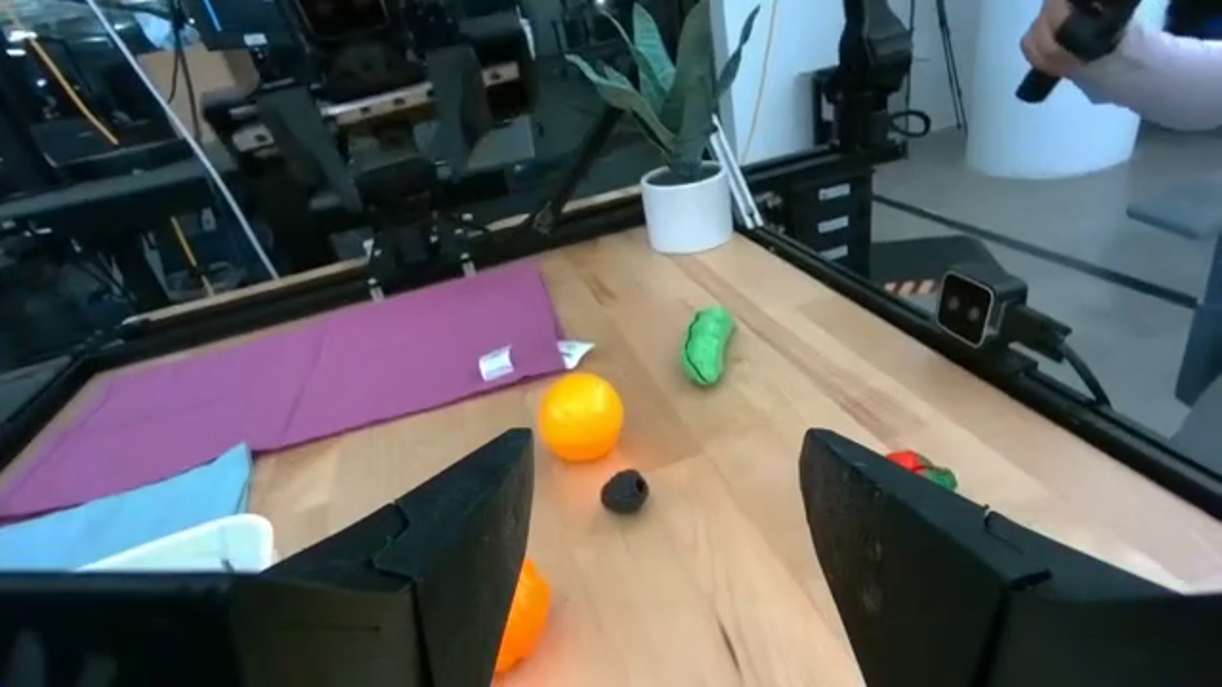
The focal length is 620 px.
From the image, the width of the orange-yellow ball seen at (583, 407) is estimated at 0.051 m.
